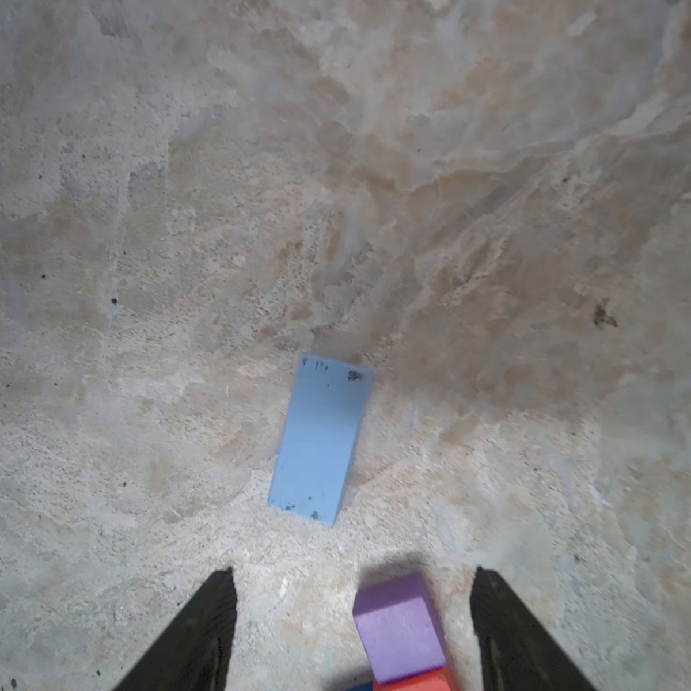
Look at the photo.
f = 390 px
sideways alignment to the blue block at pixel 318,439 - left by 0.01 m
the blue block at pixel 318,439 distance along gripper axis - 0.06 m
